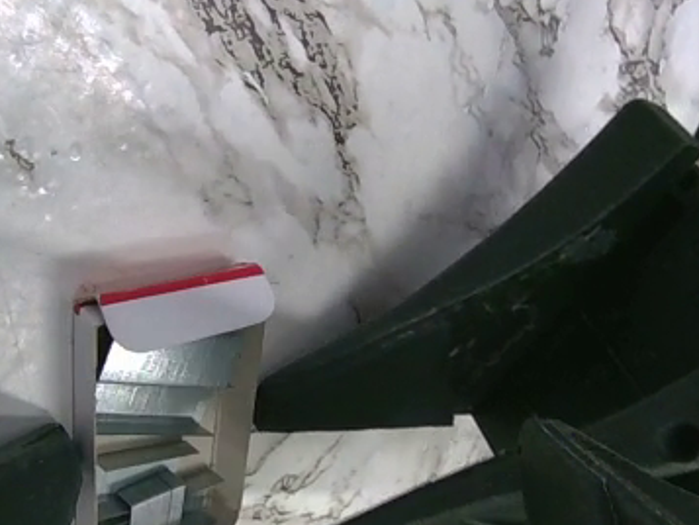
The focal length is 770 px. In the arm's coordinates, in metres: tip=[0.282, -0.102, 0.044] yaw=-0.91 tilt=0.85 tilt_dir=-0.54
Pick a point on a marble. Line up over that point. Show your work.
Marble: at (0, 87)
Where the gripper would land: (212, 383)
Offset right in the image ≈ -0.027 m
Offset up in the image ≈ 0.066 m
Image right, in the arm's axes = (cos(yaw), sin(yaw)) = (cos(-0.91), sin(-0.91)) = (0.614, -0.790)
Image up, in the arm's axes = (-sin(yaw), cos(yaw)) = (0.790, 0.614)
Move = offset right × image right + offset up × image up = -0.027 × (0.614, -0.790) + 0.066 × (0.790, 0.614) = (0.036, 0.062) m
Target = tip + move = (0.282, -0.102) + (0.036, 0.062) = (0.318, -0.040) m
Distance to move = √(0.036² + 0.062²) = 0.072 m
Lined up before moving (within 0.02 m)? 0.072 ≥ 0.02, so no
